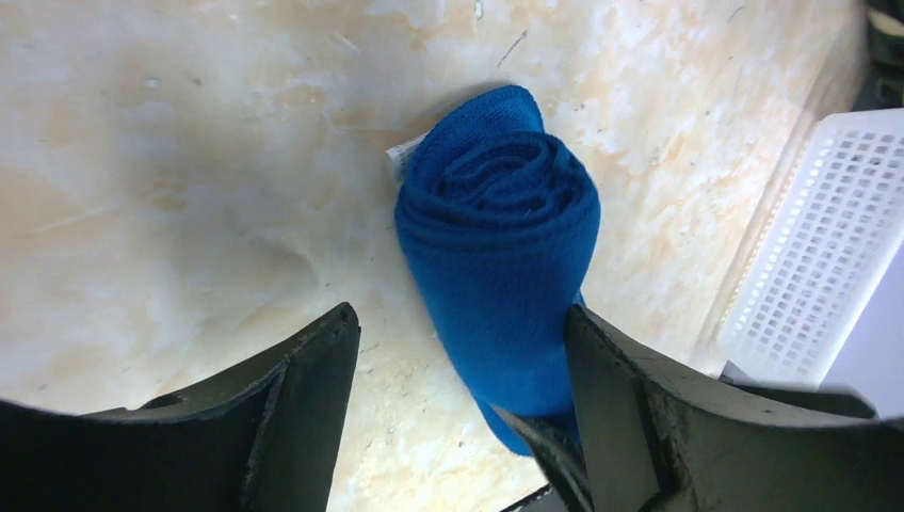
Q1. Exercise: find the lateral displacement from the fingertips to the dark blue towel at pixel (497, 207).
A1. 1.2 cm right

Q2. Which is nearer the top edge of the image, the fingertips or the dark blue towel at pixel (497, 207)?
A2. the dark blue towel at pixel (497, 207)

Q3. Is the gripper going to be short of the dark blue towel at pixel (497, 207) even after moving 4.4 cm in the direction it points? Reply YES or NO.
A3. NO

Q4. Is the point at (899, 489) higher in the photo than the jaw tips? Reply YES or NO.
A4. NO

